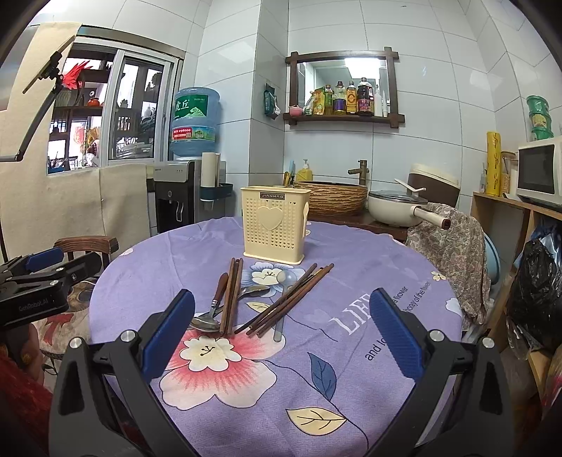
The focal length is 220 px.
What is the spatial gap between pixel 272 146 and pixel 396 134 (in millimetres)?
776

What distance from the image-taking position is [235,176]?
116.6 cm

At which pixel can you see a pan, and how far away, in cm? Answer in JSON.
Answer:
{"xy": [396, 207], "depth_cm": 76.5}

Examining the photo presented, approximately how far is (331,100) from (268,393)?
1.400 m

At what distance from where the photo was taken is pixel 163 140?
1.127 metres

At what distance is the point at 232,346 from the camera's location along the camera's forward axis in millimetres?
220

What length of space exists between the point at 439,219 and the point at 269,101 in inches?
41.55

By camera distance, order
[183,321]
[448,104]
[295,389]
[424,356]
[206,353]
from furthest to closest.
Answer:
[448,104] → [206,353] → [295,389] → [183,321] → [424,356]

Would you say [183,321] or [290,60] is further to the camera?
[290,60]

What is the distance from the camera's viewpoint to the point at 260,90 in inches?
41.74

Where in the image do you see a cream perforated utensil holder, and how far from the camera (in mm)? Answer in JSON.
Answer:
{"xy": [274, 224], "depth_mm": 450}

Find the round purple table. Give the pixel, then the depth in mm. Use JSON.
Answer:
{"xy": [351, 281], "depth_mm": 375}

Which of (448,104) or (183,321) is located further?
(448,104)

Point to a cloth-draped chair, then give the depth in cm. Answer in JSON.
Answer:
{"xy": [452, 246], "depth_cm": 67.4}

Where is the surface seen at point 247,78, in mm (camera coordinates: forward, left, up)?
(998, 187, 833)

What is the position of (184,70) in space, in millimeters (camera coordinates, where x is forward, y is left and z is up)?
(1067, 648, 1051)

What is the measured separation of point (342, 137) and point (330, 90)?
320 mm

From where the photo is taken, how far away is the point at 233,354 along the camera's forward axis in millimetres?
208

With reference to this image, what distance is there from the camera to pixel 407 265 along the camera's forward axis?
0.436 m

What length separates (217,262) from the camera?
44.8 cm

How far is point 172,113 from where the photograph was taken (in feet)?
3.629

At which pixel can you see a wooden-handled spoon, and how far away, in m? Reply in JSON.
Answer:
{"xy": [211, 309], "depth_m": 0.284}
